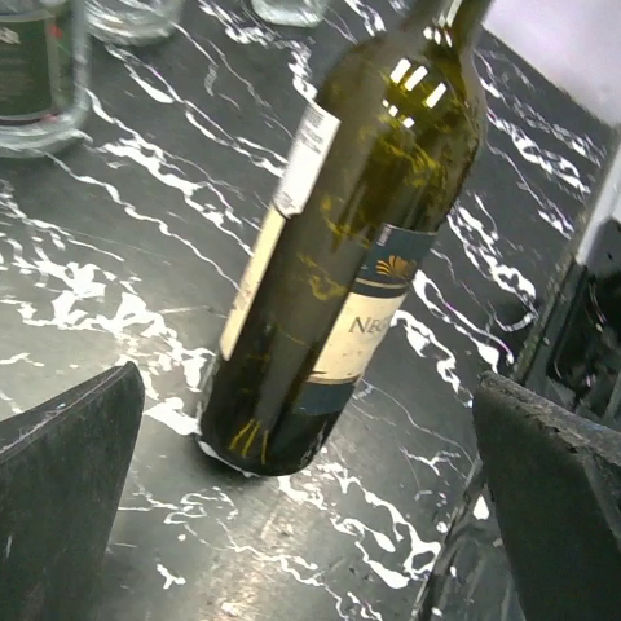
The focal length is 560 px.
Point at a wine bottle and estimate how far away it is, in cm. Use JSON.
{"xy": [392, 126], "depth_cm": 20.9}
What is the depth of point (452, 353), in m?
0.411
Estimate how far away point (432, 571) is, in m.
0.343
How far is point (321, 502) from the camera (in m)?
0.334
